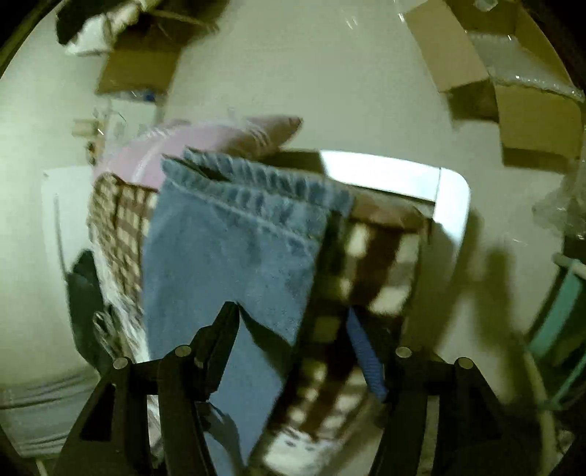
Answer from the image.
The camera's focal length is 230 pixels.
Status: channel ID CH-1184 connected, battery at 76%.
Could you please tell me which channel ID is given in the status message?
Channel ID CH-1184

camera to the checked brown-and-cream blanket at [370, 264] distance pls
95 mm.

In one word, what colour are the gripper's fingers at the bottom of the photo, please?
Black

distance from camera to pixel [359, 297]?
99 mm.

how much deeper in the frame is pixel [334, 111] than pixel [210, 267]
555 mm.

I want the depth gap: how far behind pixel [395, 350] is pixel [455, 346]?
254 mm.

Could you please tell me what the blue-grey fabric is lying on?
It is lying on a brown-and-cream checked cloth.

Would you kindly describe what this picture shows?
A gripper's dark fingers are reaching towards a pile of fabric, with a blue-grey piece on top of a checked cloth, while an open cardboard box sits on the floor nearby.

